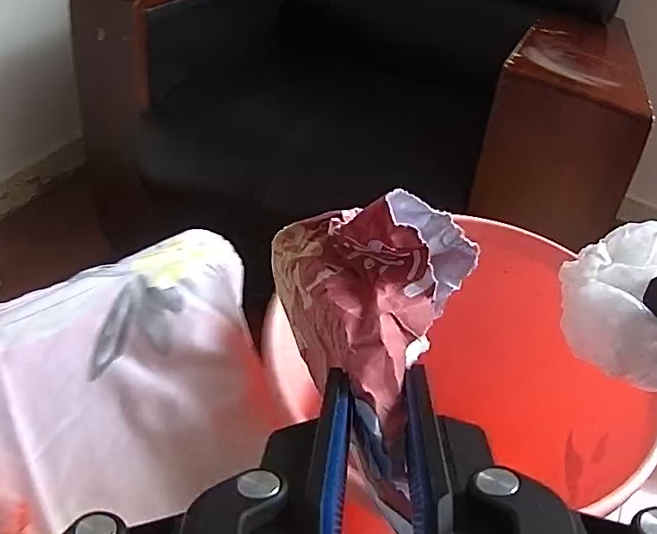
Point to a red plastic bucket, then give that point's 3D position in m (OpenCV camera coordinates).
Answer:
[538, 356], at (0.152, 0.066, 0.361)

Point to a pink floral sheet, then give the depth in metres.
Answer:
(39,356), 0.275 metres

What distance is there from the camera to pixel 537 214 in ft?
1.96

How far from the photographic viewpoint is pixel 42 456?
0.23 m

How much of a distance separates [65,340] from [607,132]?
536 millimetres

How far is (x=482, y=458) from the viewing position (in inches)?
3.44

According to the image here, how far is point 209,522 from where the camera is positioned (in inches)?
2.79

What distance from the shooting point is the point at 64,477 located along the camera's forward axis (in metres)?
0.23

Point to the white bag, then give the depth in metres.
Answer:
(629,308), 0.163 metres

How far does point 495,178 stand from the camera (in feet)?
1.95

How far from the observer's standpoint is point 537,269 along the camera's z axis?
0.34m

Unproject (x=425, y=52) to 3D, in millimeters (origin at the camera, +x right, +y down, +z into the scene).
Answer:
(185, -420, 966)

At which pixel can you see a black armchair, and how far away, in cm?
(366, 46), 101.3 cm

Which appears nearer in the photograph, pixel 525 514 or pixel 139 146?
pixel 525 514

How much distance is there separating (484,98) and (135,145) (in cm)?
64.1

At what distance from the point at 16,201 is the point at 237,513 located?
4.413 feet

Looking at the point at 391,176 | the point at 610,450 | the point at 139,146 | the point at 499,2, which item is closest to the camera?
the point at 610,450

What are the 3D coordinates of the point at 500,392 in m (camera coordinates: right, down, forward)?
(0.133, 0.099, 0.393)

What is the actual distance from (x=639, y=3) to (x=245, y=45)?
87.6 centimetres

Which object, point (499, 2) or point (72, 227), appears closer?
point (499, 2)

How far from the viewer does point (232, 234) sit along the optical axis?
30.82 inches
